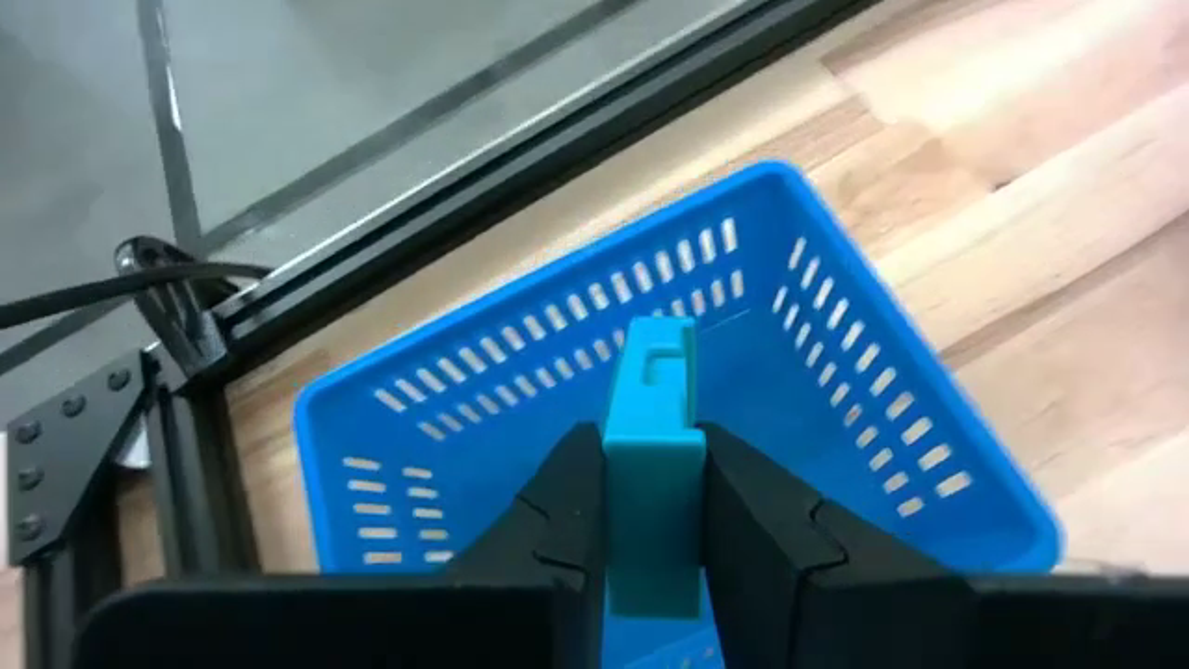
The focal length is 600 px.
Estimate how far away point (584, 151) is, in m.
0.236
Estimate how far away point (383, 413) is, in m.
0.177
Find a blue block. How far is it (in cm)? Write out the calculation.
Location: (654, 445)
Opposite edges: (606, 468), (703, 468)
Size in pixels = 703 - 606 = 97 px
Actual size ≈ 1.4 cm
Depth = focal length · actual size / size in pixels = 600 · 1.4 / 97 = 8.7 cm
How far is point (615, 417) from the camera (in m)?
0.094
